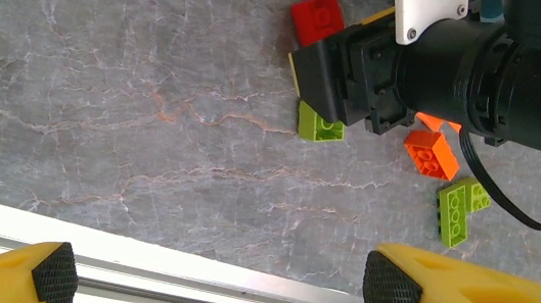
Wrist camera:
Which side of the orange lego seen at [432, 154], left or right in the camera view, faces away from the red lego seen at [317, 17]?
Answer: right
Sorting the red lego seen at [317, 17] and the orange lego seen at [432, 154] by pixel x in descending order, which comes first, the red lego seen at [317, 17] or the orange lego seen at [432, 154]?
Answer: the orange lego
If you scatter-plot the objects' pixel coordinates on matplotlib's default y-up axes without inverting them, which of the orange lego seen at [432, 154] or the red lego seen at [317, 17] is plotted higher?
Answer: the orange lego
